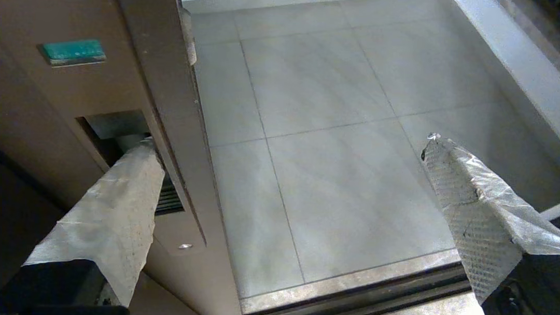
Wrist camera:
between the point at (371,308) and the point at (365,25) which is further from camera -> The point at (365,25).
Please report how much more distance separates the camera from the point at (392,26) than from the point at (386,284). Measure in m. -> 0.52 metres.
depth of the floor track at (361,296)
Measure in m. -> 1.12 metres.
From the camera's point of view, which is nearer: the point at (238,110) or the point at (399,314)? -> The point at (399,314).
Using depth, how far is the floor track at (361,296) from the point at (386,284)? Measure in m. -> 0.11 metres.
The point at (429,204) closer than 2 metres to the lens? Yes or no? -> Yes.
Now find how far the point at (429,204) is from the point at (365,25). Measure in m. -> 0.92 metres.
